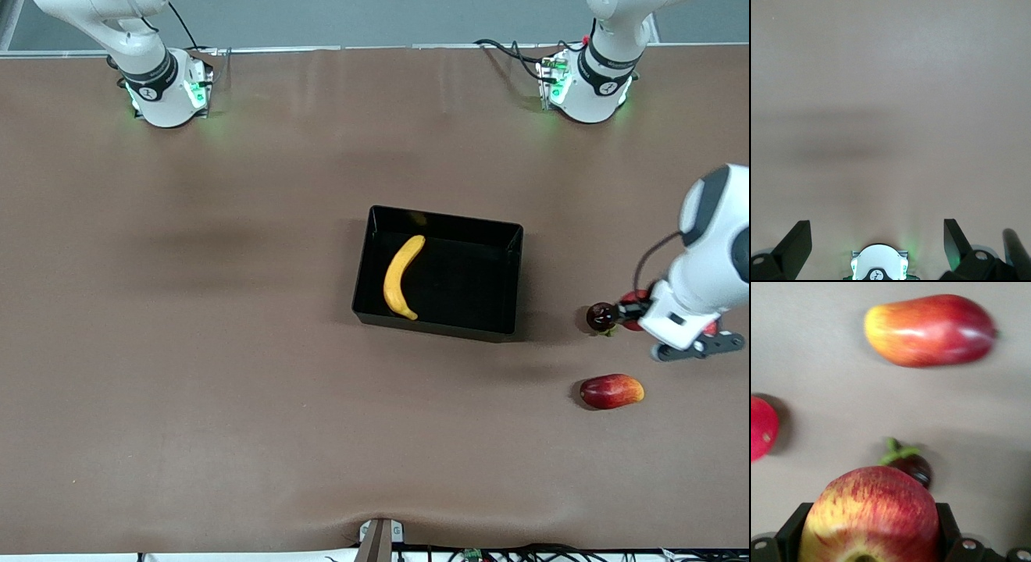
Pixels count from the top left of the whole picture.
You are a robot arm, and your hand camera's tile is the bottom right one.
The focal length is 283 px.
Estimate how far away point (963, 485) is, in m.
0.33
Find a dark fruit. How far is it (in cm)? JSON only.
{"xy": [907, 462], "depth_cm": 28.6}
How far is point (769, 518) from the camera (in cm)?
37.1
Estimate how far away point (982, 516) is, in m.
0.33
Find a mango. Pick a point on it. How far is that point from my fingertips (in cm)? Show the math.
Where the fingertips would meet: at (873, 524), depth ≈ 16.4 cm
Mango: at (931, 331), depth ≈ 24.1 cm
Forward = object depth - fingertip depth = 24.1 - 16.4 = 7.7 cm
Right of the fingertips ≈ 4.4 cm
Down from the fingertips ≈ -13.6 cm
Total distance = √(forward² + right² + down²) = √(7.7² + 4.4² + (-13.6)²) = 16.2 cm
